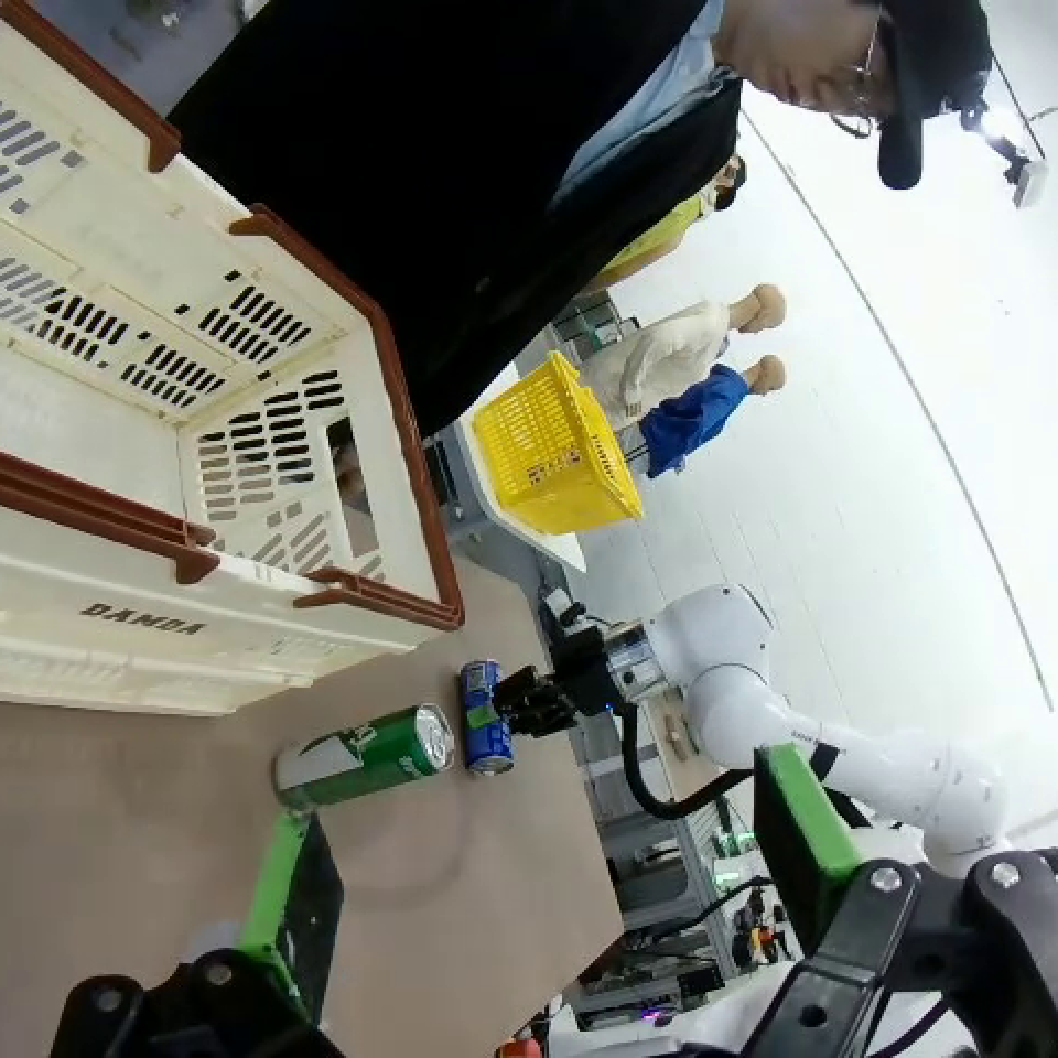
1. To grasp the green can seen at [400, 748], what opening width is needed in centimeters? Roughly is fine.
5
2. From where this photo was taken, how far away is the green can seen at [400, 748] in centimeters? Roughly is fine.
54
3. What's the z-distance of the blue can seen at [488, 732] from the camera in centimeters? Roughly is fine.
88
